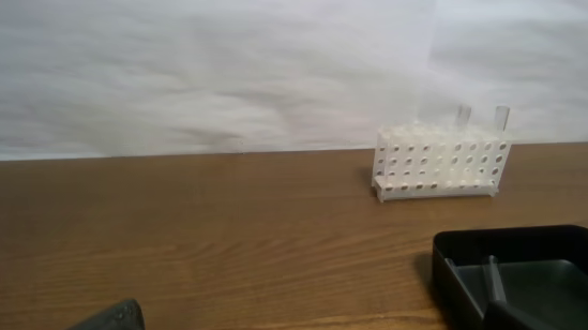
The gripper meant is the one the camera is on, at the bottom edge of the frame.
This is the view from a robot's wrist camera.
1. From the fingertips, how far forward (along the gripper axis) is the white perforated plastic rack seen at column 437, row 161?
Still 37.9 cm.
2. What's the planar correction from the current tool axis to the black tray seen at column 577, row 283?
The sideways and vertical offset from the gripper's axis to the black tray seen at column 577, row 283 is 26.8 cm right and 16.4 cm down.
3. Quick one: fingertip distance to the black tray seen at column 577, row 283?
The fingertips are 37.8 cm from the black tray seen at column 577, row 283.
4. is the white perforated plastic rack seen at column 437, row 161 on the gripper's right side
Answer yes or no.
Yes
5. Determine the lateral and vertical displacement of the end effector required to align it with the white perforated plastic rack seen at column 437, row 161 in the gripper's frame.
The alignment correction needed for the white perforated plastic rack seen at column 437, row 161 in the end effector's frame is 16.3 cm right and 9.6 cm down.
